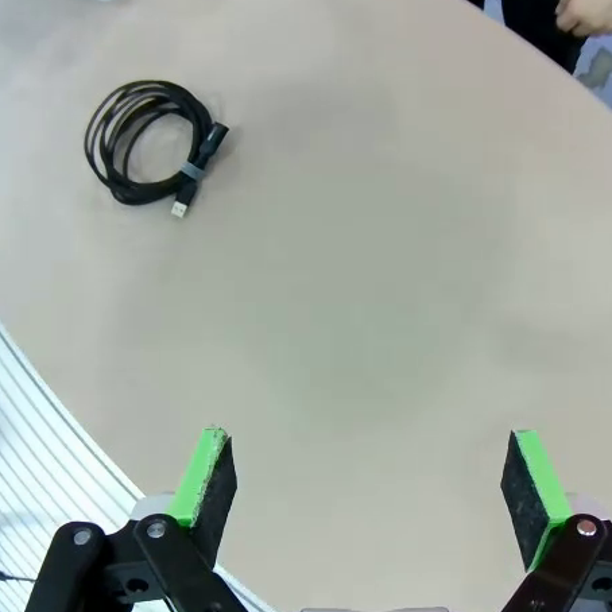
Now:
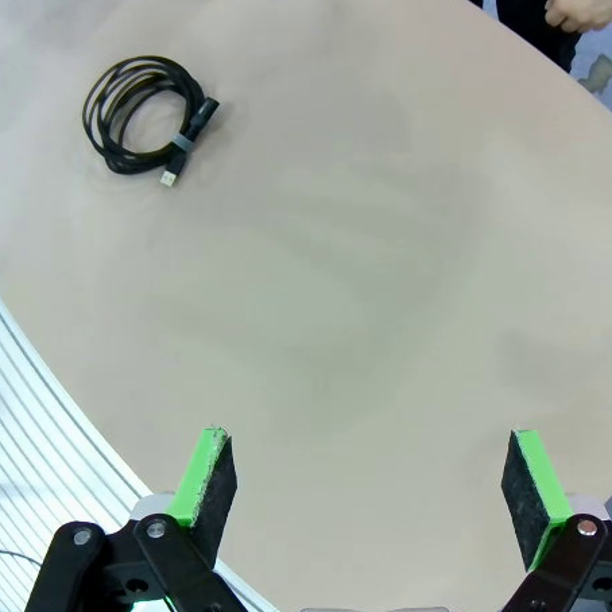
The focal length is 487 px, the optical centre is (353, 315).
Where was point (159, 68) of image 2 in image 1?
[162, 91]
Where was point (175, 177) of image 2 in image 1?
[186, 207]
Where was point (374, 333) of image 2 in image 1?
[397, 365]
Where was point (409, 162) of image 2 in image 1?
[427, 187]
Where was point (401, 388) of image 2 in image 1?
[425, 419]
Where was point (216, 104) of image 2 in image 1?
[225, 130]
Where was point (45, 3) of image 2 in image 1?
[36, 21]
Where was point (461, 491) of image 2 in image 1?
[487, 515]
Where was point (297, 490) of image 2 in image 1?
[324, 521]
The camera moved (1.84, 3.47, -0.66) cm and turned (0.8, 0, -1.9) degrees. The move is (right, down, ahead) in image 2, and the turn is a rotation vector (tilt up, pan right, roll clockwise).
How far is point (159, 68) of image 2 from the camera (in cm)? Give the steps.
Same point in image 1: (162, 91)
Lens distortion: too large to triangulate
Depth ≈ 44.5 cm
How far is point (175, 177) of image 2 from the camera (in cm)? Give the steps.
Same point in image 1: (186, 207)
Lens distortion: too large to triangulate
Depth ≈ 44.5 cm
